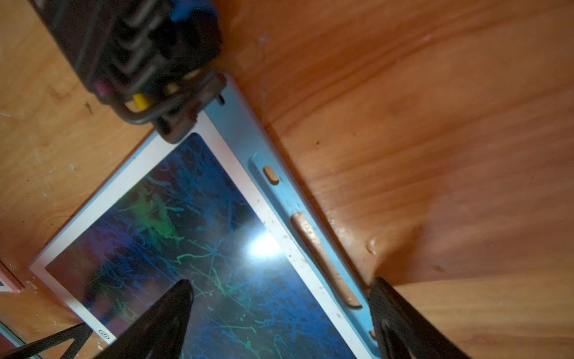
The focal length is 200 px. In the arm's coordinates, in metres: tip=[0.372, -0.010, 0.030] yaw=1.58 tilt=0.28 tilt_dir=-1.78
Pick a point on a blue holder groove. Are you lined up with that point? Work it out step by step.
Blue holder groove: at (289, 198)
Spot straight below the gripper: (289, 270)
Gap right in the picture ~ -0.001 m
Gap up in the picture ~ 0.040 m
Picture right, in the arm's axes = (cos(yaw), sin(yaw)) = (cos(1.58), sin(1.58)) = (-0.009, 1.000)
Picture up, in the arm's axes = (-sin(yaw), cos(yaw)) = (-1.000, -0.009)
Move = gap right * picture right + gap up * picture up = -0.001 * (-0.009, 1.000) + 0.040 * (-1.000, -0.009) = (-0.040, -0.001) m
Goal = tip + move = (0.372, -0.010) + (-0.040, -0.001) = (0.332, -0.011) m
Distance to move = sqrt((-0.040)**2 + (-0.001)**2) = 0.040 m
Lined up (within 0.02 m)? 0.040 >= 0.02, so no
